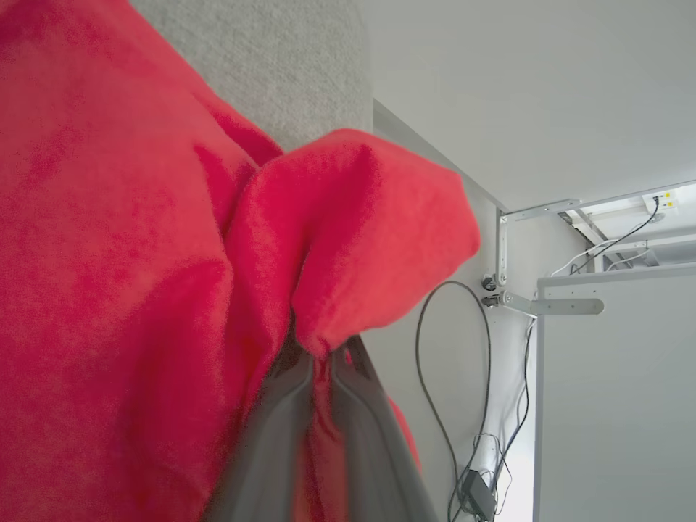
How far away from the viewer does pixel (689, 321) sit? approx. 31.8 inches
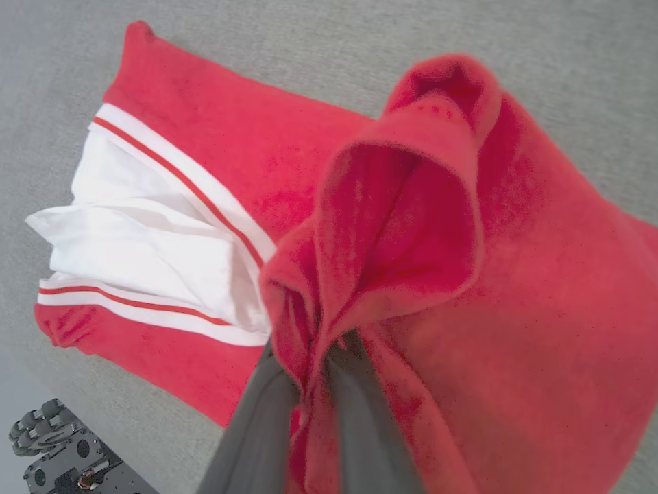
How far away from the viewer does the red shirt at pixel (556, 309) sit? approx. 5.2 inches
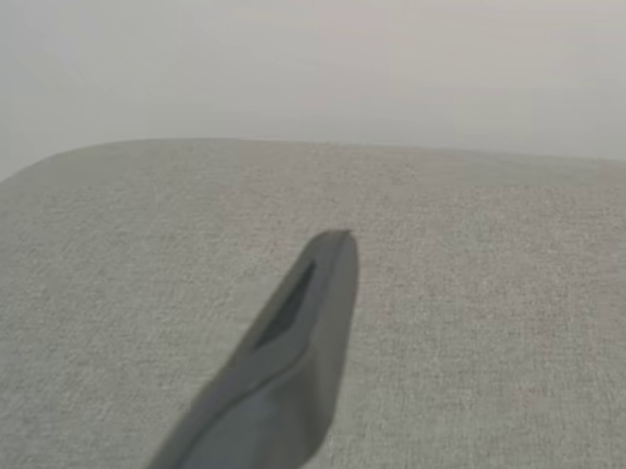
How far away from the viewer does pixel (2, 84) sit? approx. 29.0 inches
